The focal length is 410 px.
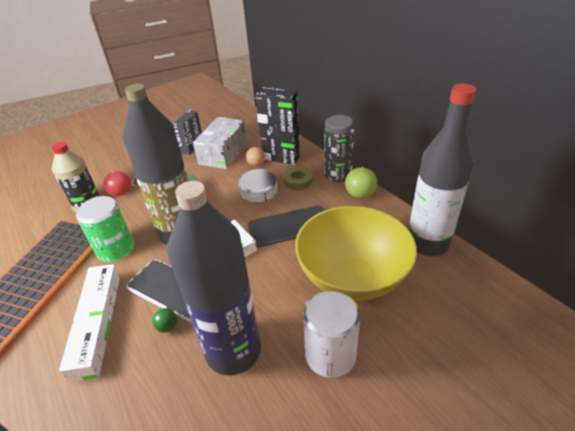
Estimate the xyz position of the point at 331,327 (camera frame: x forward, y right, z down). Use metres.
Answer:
(0.528, 0.056, 0.142)

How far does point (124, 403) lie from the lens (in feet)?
1.896

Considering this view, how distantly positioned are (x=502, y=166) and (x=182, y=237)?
2.401 ft

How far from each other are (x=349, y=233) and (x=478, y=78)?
1.372 ft

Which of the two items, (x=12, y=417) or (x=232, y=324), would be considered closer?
(x=232, y=324)

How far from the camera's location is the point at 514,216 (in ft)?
3.016

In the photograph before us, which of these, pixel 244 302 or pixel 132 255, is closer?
pixel 244 302

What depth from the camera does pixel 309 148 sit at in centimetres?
105.1

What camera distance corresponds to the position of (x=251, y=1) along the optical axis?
4.600ft

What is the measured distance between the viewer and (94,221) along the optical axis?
2.353 feet

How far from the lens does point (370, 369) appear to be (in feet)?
1.967

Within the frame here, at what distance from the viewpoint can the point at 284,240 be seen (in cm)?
80.0

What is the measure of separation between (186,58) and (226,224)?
211.5cm

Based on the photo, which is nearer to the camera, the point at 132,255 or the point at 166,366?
the point at 166,366

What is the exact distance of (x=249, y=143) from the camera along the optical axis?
108.9cm

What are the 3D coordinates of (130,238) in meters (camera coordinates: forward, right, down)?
(0.799, -0.309, 0.045)

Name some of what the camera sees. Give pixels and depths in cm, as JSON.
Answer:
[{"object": "bottle", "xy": [214, 282], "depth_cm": 46.5}, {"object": "phone", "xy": [280, 225], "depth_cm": 82.7}, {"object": "box", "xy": [91, 325], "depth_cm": 63.8}, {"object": "can", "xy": [105, 228], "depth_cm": 73.3}]

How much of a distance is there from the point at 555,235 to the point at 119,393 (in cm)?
86.0
